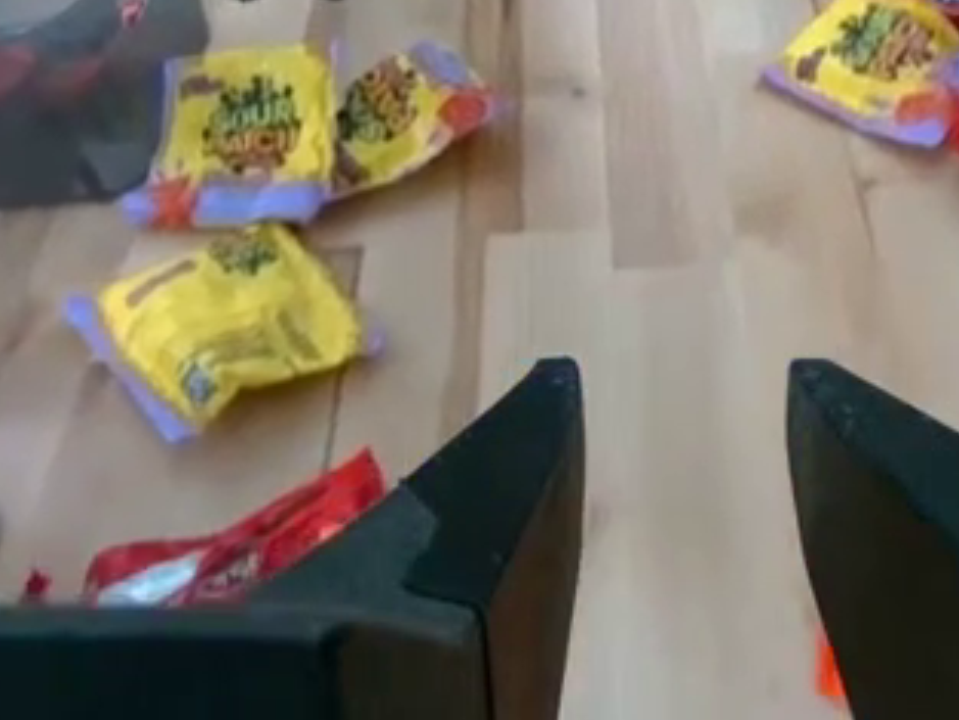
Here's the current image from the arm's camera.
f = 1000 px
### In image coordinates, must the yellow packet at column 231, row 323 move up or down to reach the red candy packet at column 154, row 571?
Down

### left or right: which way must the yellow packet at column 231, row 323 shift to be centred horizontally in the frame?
Right

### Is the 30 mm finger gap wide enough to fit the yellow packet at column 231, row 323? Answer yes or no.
No

